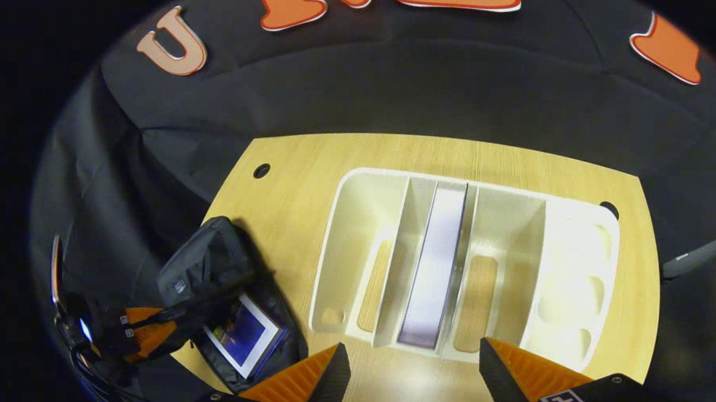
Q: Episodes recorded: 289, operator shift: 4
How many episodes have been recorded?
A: 289 episodes have been recorded.
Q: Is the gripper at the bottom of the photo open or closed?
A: The gripper is open, with a wide gap between its two fingers.
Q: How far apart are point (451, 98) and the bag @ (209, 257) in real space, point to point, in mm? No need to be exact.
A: 587
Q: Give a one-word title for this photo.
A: Workspace
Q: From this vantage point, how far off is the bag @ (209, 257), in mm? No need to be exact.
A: 478
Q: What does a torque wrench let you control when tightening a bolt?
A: How much torque is applied
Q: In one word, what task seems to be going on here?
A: Packing
